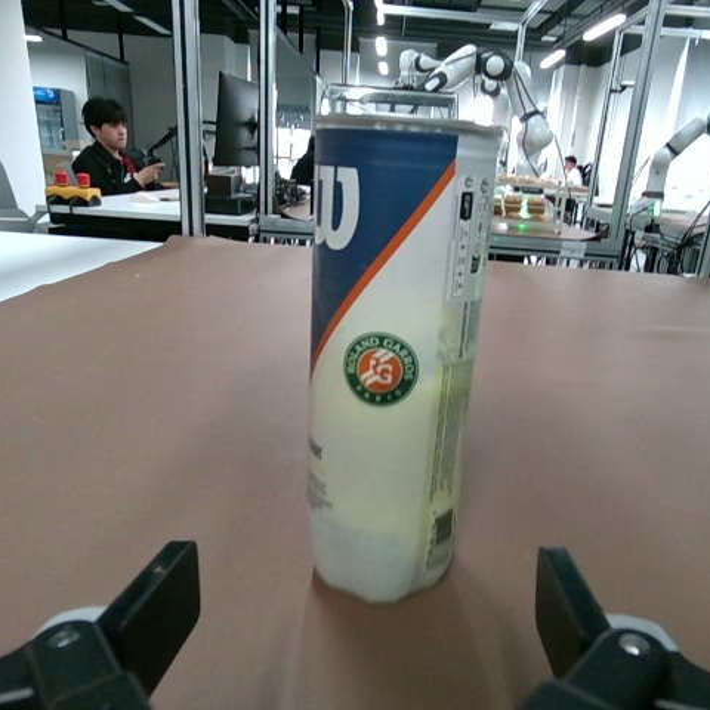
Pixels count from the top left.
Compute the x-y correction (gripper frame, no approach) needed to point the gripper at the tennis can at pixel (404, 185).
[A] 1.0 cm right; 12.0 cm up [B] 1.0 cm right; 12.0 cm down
[A] 1.0 cm right; 12.0 cm up
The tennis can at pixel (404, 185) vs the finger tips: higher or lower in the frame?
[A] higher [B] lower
[A] higher
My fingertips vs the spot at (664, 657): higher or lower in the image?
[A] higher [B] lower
[A] higher
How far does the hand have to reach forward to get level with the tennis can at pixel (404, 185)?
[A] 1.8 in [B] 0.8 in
[A] 1.8 in
